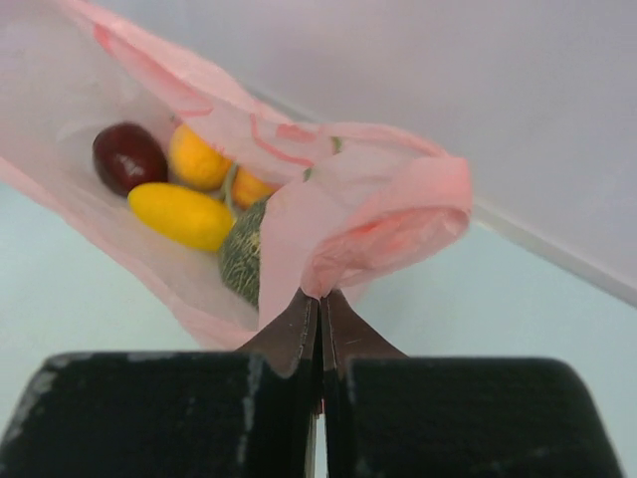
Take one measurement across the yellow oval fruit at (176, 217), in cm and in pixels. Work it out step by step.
Real span ≈ 5.2 cm
Edges: (167, 236), (190, 190)
Span in the image = √((190 − 167)² + (236 − 190)²) = 51 px
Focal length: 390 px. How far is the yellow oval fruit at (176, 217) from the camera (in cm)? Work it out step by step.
Depth = focal length × real span / span in the image = 390 × 5.2 / 51 = 39.8 cm
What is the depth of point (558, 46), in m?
0.33
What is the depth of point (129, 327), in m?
0.38
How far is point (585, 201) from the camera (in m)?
0.43
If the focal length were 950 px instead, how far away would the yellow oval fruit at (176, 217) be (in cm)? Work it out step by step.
Depth = focal length × real span / span in the image = 950 × 5.2 / 51 = 96.9 cm
